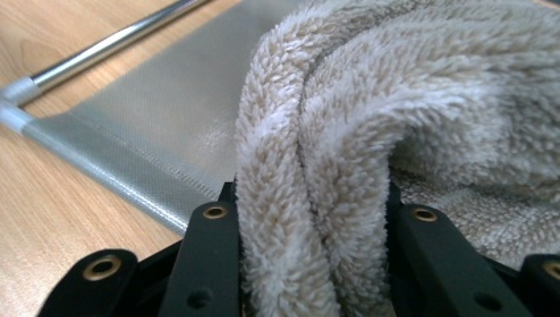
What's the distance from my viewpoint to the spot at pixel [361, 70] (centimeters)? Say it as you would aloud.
Seven centimetres.
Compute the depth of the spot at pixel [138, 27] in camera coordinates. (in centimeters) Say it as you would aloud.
Twenty-two centimetres.
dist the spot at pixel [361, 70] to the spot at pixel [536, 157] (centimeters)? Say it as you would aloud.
Five centimetres.
